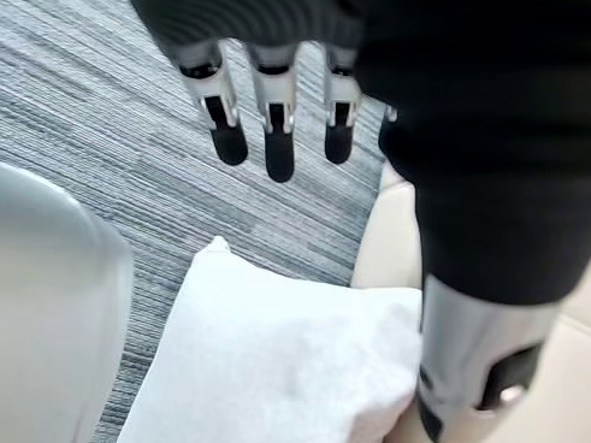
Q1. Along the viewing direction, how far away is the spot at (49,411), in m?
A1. Estimated at 0.140m.

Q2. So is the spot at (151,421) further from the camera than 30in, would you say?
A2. no

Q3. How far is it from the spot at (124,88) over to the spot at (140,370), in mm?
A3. Roughly 419mm.

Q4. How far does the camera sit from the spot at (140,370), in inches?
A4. 20.2in from the camera.

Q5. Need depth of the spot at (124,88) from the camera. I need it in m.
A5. It's about 0.578m away.

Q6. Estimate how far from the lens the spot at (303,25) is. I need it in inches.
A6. Roughly 2.7in from the viewpoint.

